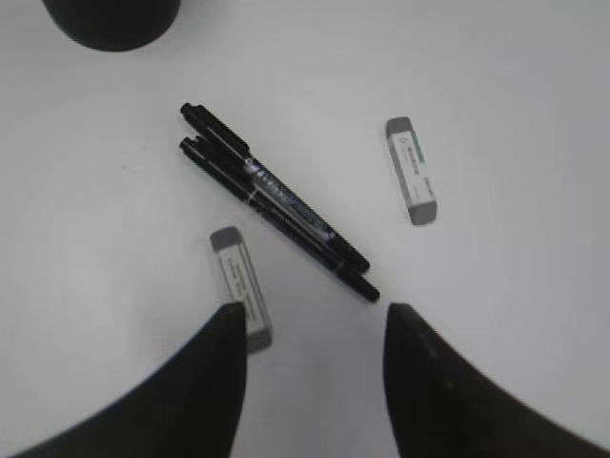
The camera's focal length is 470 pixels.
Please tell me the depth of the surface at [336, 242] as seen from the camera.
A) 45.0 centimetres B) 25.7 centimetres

B) 25.7 centimetres

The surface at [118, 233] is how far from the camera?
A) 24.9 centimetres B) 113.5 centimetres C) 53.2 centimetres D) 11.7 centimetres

A) 24.9 centimetres

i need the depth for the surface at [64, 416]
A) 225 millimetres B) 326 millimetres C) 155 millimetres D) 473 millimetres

A) 225 millimetres

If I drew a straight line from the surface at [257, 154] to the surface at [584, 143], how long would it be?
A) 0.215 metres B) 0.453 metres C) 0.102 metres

A) 0.215 metres

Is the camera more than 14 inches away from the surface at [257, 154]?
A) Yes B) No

B) No

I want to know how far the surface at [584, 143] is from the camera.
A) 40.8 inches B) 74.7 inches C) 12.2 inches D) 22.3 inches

C) 12.2 inches

